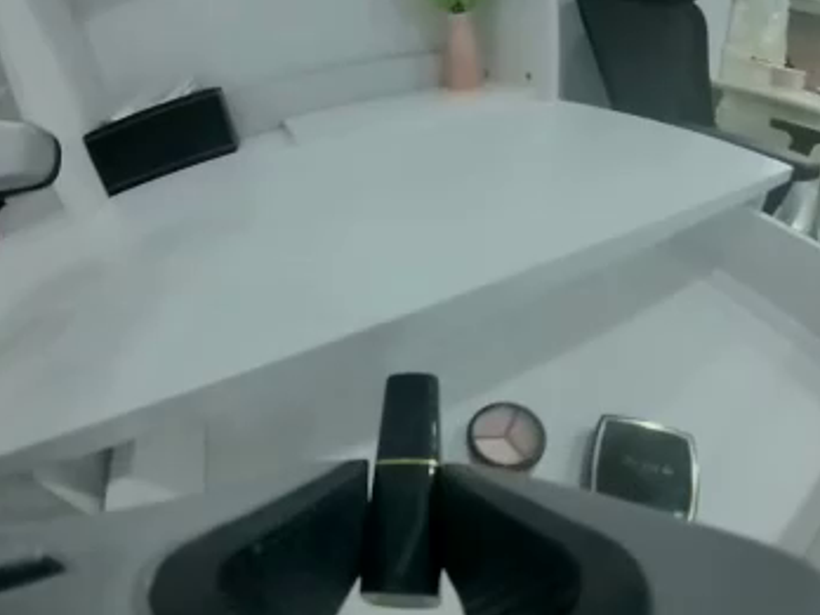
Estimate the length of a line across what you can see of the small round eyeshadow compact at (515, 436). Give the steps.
Real span ≈ 4.9 cm
Edge pixels: (467, 429), (546, 441)
Span in pixels = √((546 - 467)² + (441 - 429)²) = 80 px
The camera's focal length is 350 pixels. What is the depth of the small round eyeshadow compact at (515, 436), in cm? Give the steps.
Depth = focal length · real span / span in pixels = 350 · 4.9 / 80 = 21.4 cm
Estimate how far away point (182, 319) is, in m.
0.15
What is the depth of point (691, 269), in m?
0.34
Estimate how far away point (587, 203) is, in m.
0.20
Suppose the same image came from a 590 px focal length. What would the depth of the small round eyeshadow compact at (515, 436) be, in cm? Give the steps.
Depth = focal length · real span / span in pixels = 590 · 4.9 / 80 = 36.1 cm
